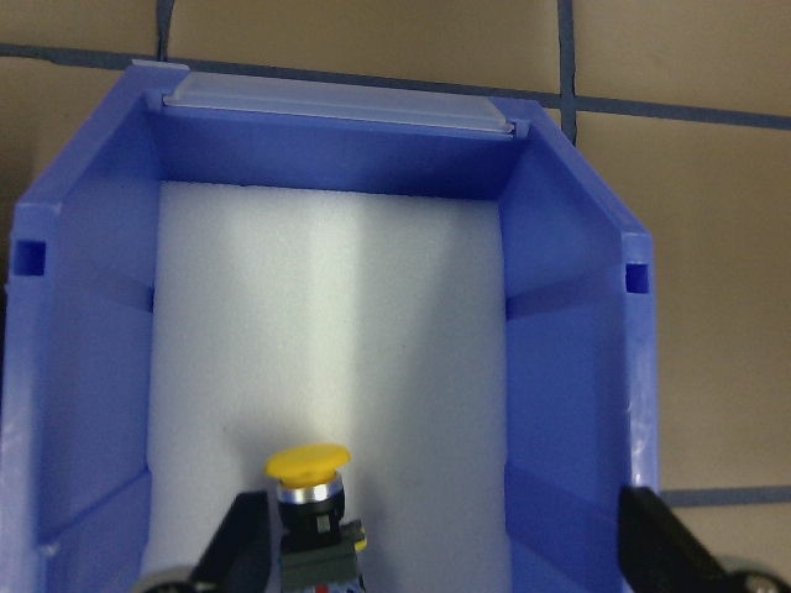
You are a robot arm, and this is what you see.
Okay, and how long is the yellow button at (x=305, y=466)? ~1.5 inches.
In terms of depth, which comes first from the camera: the yellow button at (x=305, y=466) or the white foam? The yellow button.
